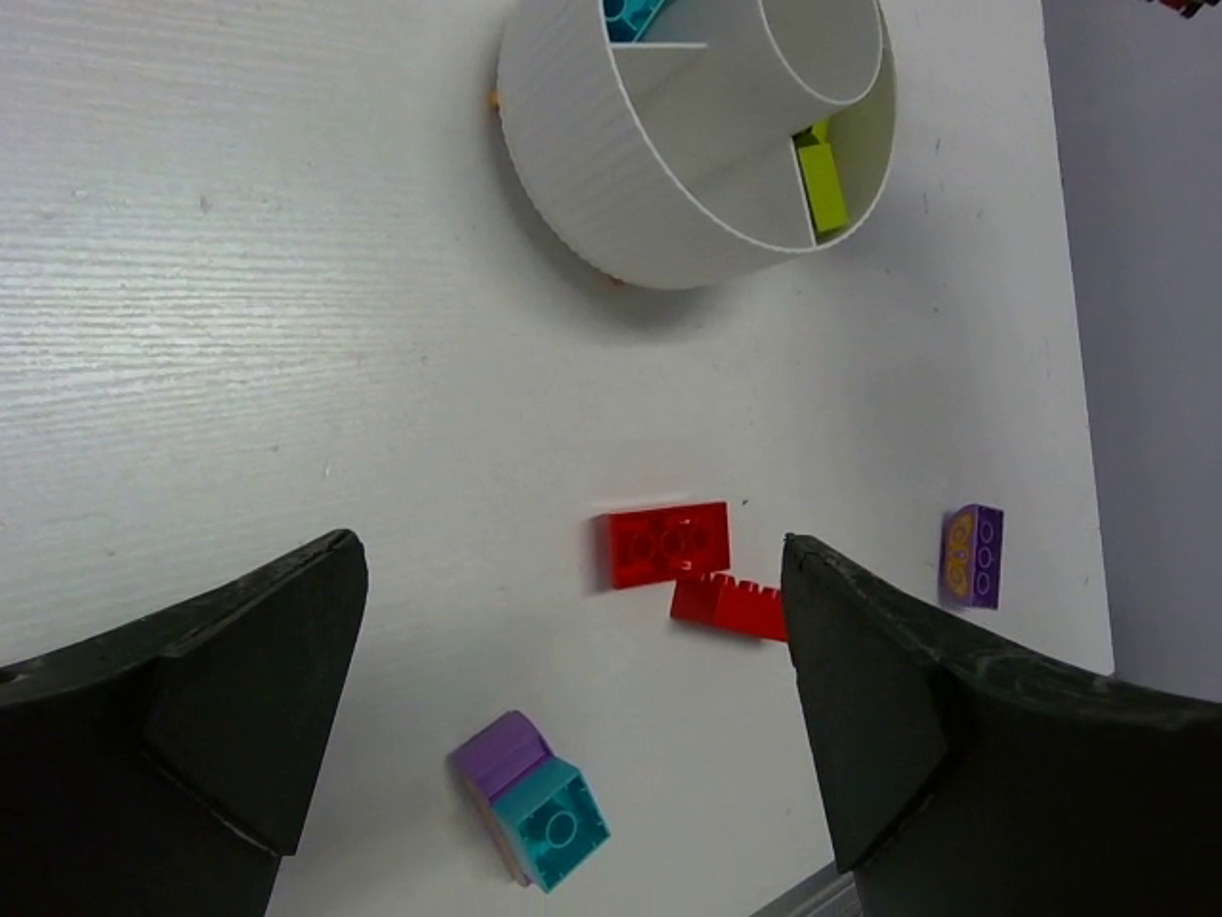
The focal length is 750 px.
Taking horizontal pixel position as a number rising toward the right, does the purple lego located at x=972, y=554 score higher than the joined purple-and-cyan lego located at x=531, y=799? Answer: yes
Would sliding the purple lego located at x=972, y=554 rightward in the image start closing the horizontal gap to the joined purple-and-cyan lego located at x=531, y=799? Answer: no
If the purple lego located at x=972, y=554 were moved to exactly where the joined purple-and-cyan lego located at x=531, y=799 is, would it look smaller in the photo? Answer: no
If objects were handed over in order from the top of the image to the bottom, which of the purple lego located at x=972, y=554 or the joined purple-and-cyan lego located at x=531, y=799 would be handed over first? Answer: the purple lego
